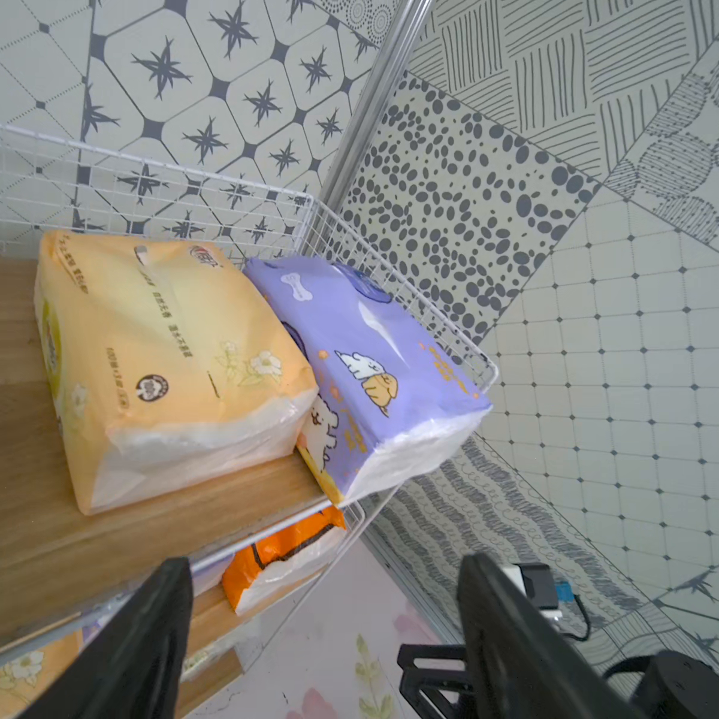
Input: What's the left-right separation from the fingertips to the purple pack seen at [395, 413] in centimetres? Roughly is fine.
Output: My estimate is 3 centimetres to the right.
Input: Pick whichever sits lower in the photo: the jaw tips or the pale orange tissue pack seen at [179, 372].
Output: The jaw tips are lower in the photo.
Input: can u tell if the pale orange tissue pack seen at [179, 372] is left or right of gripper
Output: Left!
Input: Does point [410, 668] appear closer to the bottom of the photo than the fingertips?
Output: Yes.
